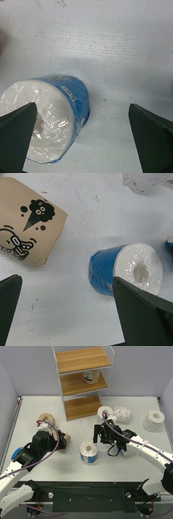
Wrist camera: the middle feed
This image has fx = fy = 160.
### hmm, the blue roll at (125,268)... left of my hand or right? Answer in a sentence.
Compared with the jaws, the blue roll at (125,268) is off to the right.

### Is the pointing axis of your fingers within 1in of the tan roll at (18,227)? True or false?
false

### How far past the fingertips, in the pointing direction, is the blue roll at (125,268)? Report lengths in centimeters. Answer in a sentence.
Along the tool axis, the blue roll at (125,268) sits beyond the tool tip by 7.9cm.

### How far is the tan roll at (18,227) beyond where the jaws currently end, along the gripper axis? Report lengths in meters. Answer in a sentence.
Looking down the gripper's axis, the fingertips are behind the tan roll at (18,227) by 0.091m.

